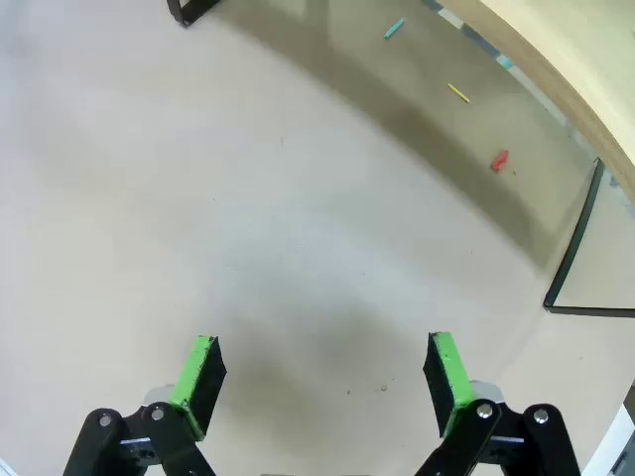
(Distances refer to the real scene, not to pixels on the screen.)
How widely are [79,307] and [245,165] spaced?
0.165 meters

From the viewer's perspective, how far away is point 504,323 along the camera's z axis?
0.263 metres

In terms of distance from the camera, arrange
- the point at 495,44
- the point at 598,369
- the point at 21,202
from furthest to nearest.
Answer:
the point at 598,369
the point at 21,202
the point at 495,44

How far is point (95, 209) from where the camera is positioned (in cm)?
23.2

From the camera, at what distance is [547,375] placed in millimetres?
265

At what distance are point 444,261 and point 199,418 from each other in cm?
21.3

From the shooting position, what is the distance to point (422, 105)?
27.0cm

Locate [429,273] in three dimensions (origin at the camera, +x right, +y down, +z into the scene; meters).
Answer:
(0.083, 0.021, 0.258)

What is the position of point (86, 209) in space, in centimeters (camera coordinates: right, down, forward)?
(-17.4, -2.7, 23.1)

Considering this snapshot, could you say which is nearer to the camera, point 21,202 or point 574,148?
point 21,202

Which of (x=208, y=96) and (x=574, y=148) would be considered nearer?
(x=208, y=96)

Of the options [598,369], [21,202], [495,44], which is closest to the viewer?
[495,44]

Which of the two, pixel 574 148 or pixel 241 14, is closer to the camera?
pixel 241 14

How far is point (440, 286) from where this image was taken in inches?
10.17

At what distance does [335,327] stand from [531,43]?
0.208 m

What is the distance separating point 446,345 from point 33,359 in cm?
29.7

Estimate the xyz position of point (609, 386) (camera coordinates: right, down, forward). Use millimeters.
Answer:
(318, 153, 274)

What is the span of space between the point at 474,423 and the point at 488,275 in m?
0.211

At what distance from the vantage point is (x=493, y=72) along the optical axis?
0.284 metres

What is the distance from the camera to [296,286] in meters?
0.246

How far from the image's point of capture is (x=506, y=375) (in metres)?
0.259

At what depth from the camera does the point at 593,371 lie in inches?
10.72

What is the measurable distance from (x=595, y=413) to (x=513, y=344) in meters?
0.166
